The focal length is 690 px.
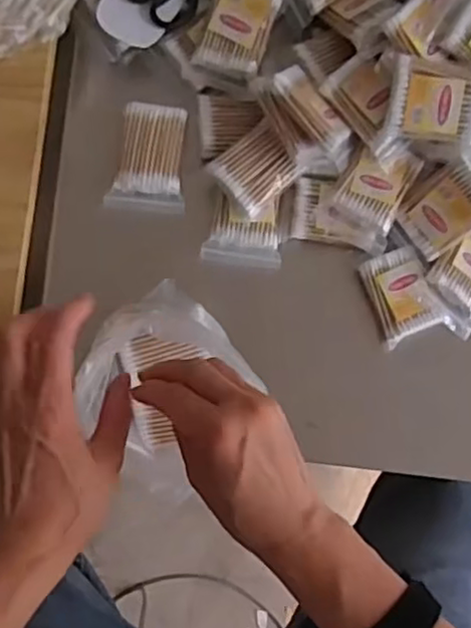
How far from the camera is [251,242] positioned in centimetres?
58.3

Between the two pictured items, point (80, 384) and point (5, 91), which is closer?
point (80, 384)

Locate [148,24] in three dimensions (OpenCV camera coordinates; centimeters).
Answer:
(-7.0, -23.0, 59.7)

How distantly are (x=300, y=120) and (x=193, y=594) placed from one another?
2.202 ft

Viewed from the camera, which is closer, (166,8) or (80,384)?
(80,384)

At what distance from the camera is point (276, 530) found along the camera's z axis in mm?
344

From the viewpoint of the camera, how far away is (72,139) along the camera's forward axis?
66.7 cm

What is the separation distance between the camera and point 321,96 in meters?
0.57

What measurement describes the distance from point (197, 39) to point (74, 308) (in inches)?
12.29

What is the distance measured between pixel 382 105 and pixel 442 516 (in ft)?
1.12

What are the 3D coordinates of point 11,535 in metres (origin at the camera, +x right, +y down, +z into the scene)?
(-0.117, 0.116, 0.349)

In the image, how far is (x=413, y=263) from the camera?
1.928 ft

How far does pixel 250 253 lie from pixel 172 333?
12.0 centimetres

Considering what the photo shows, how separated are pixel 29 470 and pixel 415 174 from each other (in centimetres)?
40.0

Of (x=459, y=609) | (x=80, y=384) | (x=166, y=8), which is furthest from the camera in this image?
(x=166, y=8)

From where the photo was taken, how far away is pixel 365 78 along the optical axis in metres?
0.57

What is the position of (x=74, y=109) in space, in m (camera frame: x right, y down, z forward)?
(-0.146, -0.183, 0.663)

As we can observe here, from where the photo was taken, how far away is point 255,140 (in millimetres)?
578

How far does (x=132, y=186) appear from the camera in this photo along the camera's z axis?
58.8 cm

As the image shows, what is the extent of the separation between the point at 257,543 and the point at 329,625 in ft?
0.18

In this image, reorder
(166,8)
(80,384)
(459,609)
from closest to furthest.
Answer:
(80,384)
(459,609)
(166,8)

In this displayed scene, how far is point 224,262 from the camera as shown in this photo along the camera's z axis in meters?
0.59
